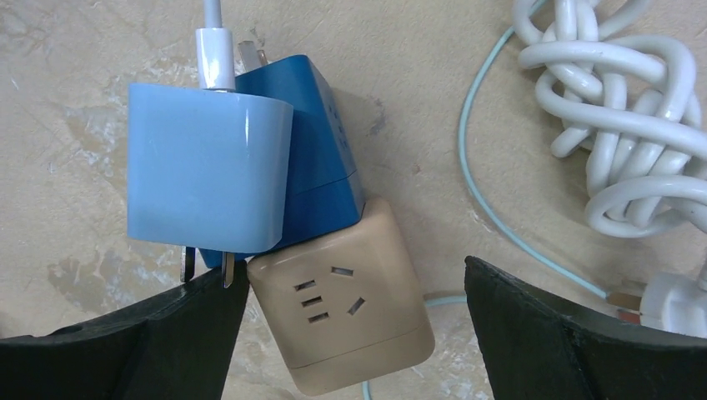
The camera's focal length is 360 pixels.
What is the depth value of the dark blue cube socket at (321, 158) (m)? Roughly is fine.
about 0.12 m
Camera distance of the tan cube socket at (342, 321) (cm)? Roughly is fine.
about 13 cm
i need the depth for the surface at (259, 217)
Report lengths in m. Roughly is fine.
about 0.10 m
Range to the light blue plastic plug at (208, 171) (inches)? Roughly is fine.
about 4 in
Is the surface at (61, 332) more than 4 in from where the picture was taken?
no
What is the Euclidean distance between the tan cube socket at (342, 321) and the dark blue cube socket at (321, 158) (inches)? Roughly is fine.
about 2 in
